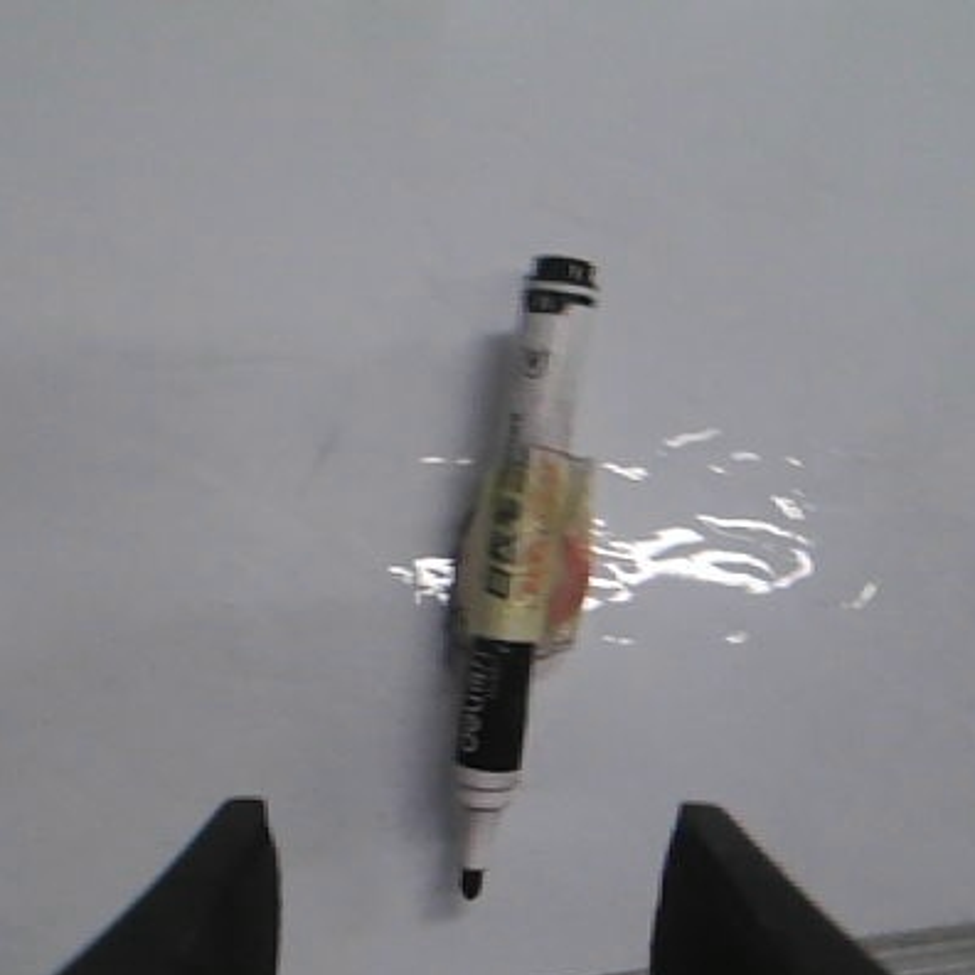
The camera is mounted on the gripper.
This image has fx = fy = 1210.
Prompt: Is the marker at (510, 567) sitting left or right of the whiteboard at (102, 313) in the photo?
Response: Right

Prompt: For reaching the marker at (510, 567), does the whiteboard at (102, 313) go up or down in the picture?
Response: Down

